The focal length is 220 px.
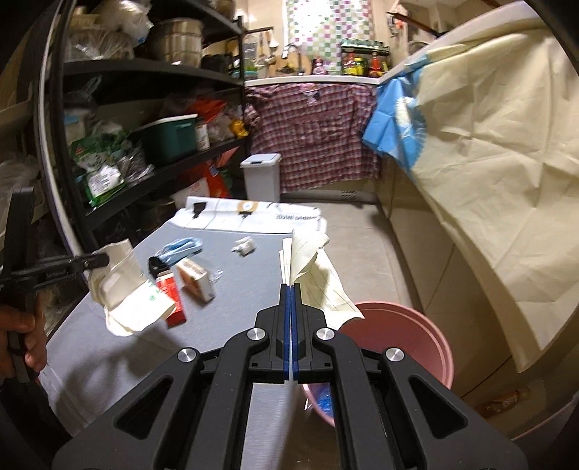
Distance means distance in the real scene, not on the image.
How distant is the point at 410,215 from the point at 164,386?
33.74 inches

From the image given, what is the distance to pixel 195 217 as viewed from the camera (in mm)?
633

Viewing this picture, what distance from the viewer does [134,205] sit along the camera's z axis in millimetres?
674

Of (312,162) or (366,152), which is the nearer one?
(366,152)

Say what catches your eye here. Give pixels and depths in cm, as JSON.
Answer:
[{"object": "pink bin", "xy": [416, 340], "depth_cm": 33.8}]

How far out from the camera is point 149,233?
67.6 cm

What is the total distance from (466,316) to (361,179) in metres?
1.16

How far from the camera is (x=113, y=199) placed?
16.60 inches

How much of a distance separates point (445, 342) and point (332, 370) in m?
0.35

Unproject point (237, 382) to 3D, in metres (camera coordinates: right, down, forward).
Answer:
(-0.015, 0.043, 0.055)

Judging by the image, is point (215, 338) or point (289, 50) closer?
point (215, 338)

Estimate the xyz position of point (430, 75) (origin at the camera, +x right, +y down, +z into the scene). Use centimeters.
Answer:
(33.7, -38.6, 34.2)

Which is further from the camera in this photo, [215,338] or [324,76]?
[324,76]

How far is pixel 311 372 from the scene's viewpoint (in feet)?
0.21

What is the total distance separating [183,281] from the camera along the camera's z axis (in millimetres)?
370

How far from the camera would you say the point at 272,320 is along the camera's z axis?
0.303 feet

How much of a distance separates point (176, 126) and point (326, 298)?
803 millimetres

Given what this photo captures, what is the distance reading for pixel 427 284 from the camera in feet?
1.80
